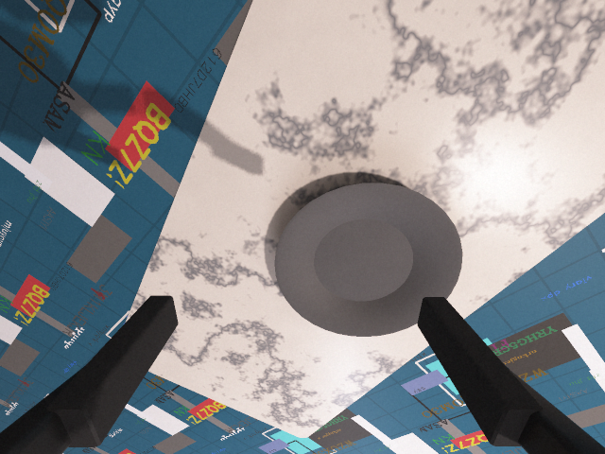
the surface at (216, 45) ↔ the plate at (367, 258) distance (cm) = 20.4
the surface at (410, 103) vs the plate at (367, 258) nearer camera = surface at (410, 103)
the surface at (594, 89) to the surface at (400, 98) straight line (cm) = 12.4
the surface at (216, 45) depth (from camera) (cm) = 17.2
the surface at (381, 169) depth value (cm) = 19.7
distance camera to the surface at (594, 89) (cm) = 16.3
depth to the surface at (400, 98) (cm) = 17.5
